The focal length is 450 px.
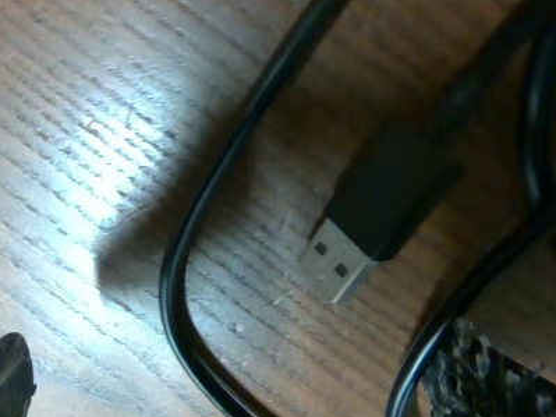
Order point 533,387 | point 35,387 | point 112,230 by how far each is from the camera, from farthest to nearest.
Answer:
point 35,387, point 112,230, point 533,387

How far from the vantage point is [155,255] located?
0.103 m

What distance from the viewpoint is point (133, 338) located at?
0.113 meters

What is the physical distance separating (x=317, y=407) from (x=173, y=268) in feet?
0.167

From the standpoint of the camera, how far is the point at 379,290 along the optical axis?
0.100 metres

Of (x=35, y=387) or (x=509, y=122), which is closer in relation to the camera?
(x=509, y=122)

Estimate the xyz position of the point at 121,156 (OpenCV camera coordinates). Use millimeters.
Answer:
(-34, -11, 95)

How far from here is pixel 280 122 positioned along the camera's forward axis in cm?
8.9

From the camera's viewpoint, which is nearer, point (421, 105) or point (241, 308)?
point (421, 105)

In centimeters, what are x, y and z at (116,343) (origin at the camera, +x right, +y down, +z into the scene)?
(-4.3, 3.6, 11.4)

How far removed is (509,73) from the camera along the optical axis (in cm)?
8.2

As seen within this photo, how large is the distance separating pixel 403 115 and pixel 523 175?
2.3 cm

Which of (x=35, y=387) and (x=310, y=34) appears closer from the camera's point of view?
(x=310, y=34)

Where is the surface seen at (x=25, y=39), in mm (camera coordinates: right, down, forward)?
(-52, -35, 87)

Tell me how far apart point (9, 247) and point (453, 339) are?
0.106 metres

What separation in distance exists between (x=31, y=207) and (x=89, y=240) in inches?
0.65

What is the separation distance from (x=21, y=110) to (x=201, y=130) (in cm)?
4.1

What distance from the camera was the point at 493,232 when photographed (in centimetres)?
9.2

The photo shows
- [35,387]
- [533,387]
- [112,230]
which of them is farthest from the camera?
[35,387]

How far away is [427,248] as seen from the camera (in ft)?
0.312

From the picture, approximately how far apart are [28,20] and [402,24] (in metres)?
0.072

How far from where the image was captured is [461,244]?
94 millimetres

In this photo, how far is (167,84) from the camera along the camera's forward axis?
0.289 feet
